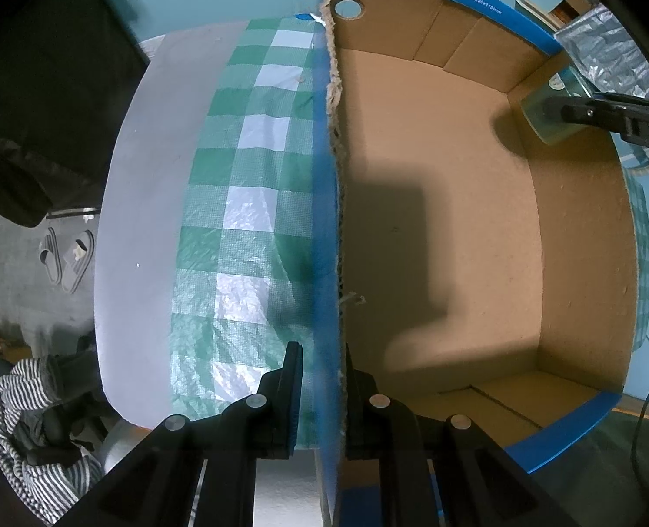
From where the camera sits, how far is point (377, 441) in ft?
0.213

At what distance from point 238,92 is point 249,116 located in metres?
0.030

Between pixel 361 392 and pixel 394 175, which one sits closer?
pixel 361 392

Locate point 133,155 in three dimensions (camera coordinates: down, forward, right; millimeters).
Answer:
(-91, 162, -152)

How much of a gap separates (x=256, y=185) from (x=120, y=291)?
0.421 feet

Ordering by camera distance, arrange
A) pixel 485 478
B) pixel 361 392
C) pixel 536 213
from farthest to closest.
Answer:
pixel 536 213 > pixel 361 392 > pixel 485 478

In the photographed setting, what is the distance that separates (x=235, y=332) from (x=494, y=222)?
21.6 centimetres

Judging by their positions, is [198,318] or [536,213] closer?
[198,318]

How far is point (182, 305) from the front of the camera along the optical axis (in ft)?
0.524

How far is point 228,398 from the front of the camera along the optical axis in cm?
15.8

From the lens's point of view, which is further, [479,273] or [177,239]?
[479,273]

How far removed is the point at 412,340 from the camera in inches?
6.84

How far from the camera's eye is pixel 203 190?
0.547 ft

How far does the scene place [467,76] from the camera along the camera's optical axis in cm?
19.7

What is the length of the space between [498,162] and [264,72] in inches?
8.62

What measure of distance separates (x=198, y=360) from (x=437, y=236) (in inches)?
7.43

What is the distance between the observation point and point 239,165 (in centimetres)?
17.1

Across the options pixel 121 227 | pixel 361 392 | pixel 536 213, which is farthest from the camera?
pixel 536 213

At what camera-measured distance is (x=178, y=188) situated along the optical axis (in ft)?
0.541

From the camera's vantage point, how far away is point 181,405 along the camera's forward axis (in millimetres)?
153

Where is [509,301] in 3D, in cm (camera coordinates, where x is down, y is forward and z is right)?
(2.9, 18.6, 15.8)

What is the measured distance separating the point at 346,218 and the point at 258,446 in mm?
143

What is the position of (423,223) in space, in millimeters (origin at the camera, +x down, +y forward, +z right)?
(-29, 180, 71)
